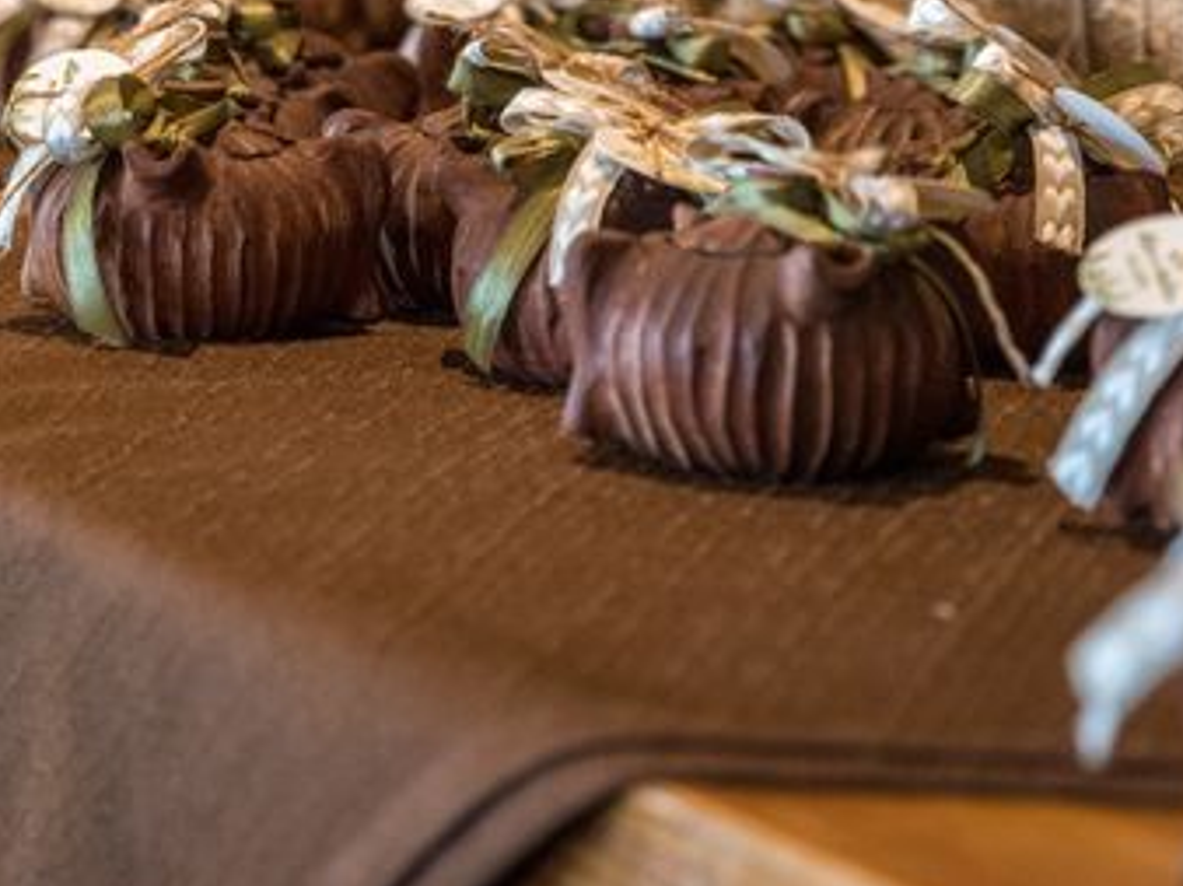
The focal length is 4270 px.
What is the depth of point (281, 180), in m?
0.94
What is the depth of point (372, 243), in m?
0.95
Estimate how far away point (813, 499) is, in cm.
84.3
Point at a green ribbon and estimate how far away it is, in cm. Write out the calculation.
Location: (85, 260)
Opposite edges: (75, 169), (99, 341)
Size in pixels = √((99 − 75)² + (341 − 169)²) = 174 px
Physical size ≈ 3.8 cm
Distance = focal length × physical size ÷ size in pixels = 4270 × 3.8 ÷ 174 = 93.3 cm
